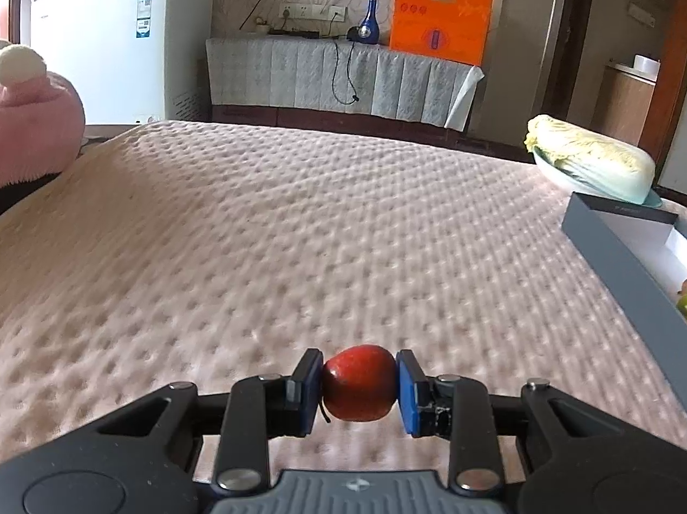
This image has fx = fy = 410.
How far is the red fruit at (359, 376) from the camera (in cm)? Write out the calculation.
Actual span ~ 2.7 cm
Edges: (359, 345), (359, 421)
Span in the image = 421 - 345 = 76 px
Depth = focal length * actual span / span in the image = 410 * 2.7 / 76 = 14.6 cm
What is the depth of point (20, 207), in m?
0.278
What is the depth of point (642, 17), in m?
2.430
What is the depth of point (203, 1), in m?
1.570
